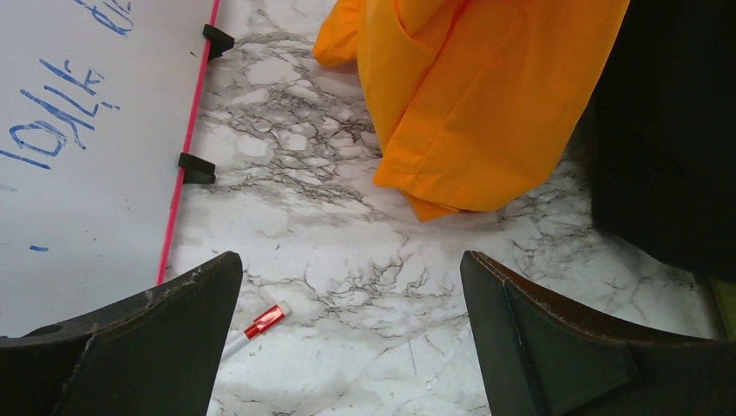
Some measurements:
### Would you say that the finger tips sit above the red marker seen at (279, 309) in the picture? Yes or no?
yes

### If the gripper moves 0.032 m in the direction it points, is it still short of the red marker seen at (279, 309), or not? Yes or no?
yes

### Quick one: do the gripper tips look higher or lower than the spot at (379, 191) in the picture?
lower

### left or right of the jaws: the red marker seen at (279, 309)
left

